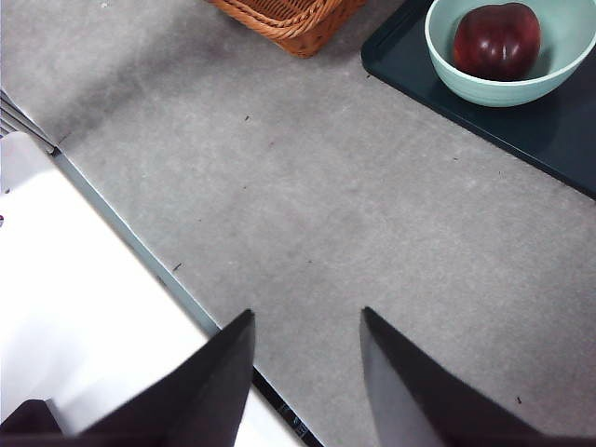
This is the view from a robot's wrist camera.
Would a gripper entering from the right border of the photo reach the bowl at pixel (568, 22) sooner than one entering from the left border?
yes

If you were moving the bowl at pixel (568, 22) instead, would you move it right or left, as the camera sees it, to put it dead centre?
left

